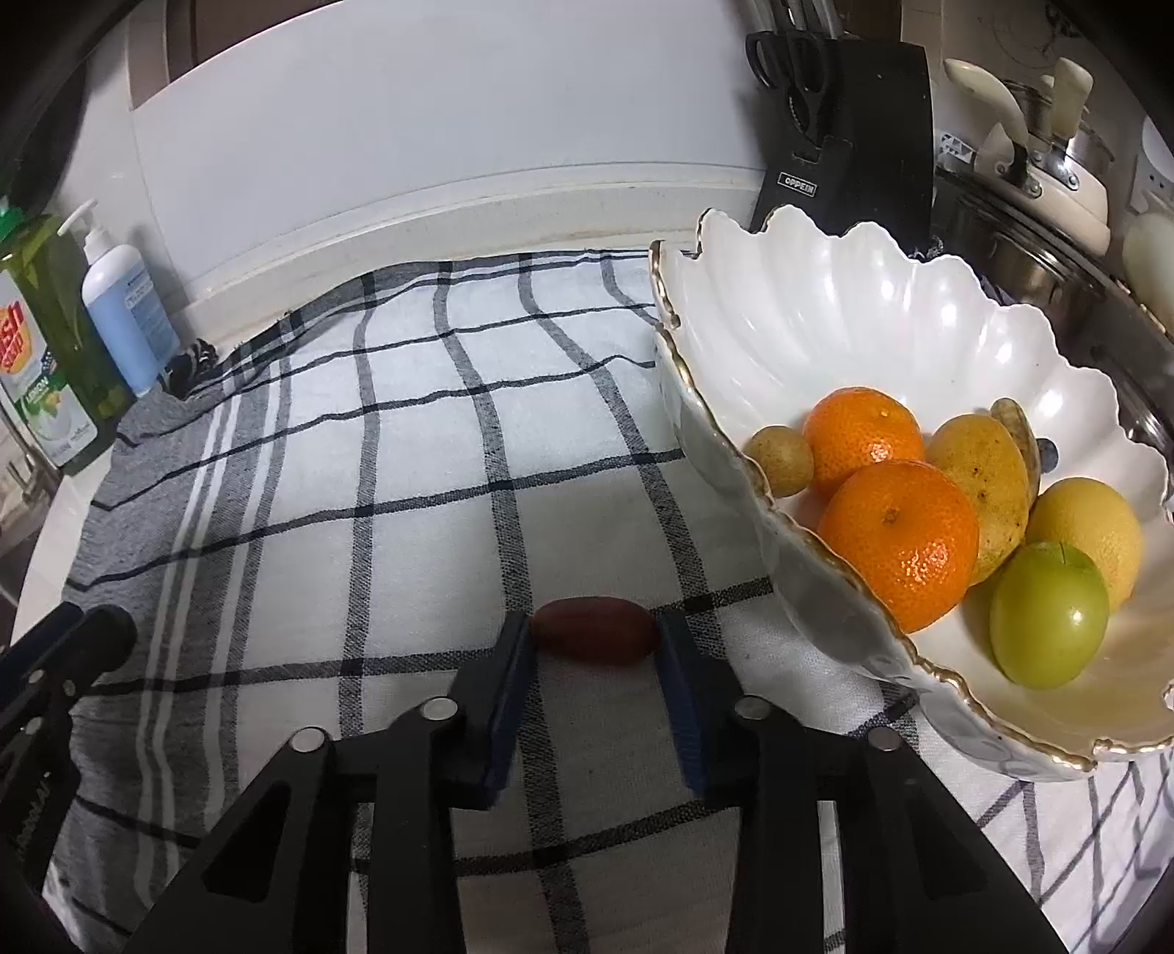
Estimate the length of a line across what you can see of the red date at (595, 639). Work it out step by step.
Real size: about 1.9 cm
Opposite edges: (595, 596), (595, 666)
Apparent size = 666 - 596 = 70 px
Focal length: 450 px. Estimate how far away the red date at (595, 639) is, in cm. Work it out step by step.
Depth = focal length * real size / apparent size = 450 * 1.9 / 70 = 12.2 cm
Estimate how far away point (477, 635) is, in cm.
12.9
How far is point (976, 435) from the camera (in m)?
0.12
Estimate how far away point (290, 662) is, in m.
0.12
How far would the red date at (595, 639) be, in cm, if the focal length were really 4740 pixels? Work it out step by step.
Depth = focal length * real size / apparent size = 4740 * 1.9 / 70 = 128.7 cm
